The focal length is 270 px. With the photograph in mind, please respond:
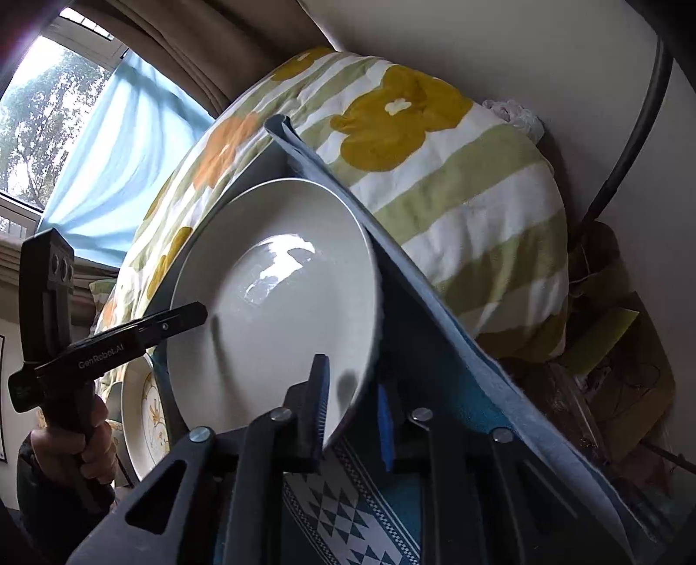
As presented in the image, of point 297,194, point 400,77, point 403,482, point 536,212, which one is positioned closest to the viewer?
point 403,482

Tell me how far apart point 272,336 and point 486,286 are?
0.841ft

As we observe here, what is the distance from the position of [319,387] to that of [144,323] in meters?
0.120

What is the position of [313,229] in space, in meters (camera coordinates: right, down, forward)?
(-0.019, -0.038, 0.148)

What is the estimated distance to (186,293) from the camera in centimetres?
17.9

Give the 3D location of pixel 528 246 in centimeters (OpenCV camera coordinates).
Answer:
(21.6, -6.0, 26.4)

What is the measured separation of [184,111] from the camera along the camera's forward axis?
0.794 meters

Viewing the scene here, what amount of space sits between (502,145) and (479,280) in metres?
0.179

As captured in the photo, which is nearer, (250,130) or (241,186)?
(241,186)

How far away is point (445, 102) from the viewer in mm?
307

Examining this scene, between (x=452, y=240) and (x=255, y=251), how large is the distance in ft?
0.731

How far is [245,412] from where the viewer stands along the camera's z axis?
14.3cm

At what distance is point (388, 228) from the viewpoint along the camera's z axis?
1.106 ft

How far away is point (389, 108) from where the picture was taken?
0.366m

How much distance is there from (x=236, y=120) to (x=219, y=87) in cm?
31.8

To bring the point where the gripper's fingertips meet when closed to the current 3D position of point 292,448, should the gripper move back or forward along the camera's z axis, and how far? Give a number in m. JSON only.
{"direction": "back", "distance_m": 0.063}

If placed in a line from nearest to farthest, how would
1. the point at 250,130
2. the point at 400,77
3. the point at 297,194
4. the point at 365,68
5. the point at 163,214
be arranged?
the point at 297,194
the point at 400,77
the point at 365,68
the point at 250,130
the point at 163,214

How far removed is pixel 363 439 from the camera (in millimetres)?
117

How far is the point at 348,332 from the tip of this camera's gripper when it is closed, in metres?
0.019

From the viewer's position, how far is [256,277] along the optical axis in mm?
170

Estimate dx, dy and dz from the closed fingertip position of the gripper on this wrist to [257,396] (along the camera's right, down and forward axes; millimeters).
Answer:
(-55, 23, 16)

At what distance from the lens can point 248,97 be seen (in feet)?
2.024

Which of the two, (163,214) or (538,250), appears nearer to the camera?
(538,250)

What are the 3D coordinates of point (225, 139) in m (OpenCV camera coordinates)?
(-0.352, -0.450, 0.616)

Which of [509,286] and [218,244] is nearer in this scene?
[218,244]

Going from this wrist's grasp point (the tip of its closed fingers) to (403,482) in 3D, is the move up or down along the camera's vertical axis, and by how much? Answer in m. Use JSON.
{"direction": "down", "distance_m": 0.051}

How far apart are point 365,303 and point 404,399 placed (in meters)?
0.051
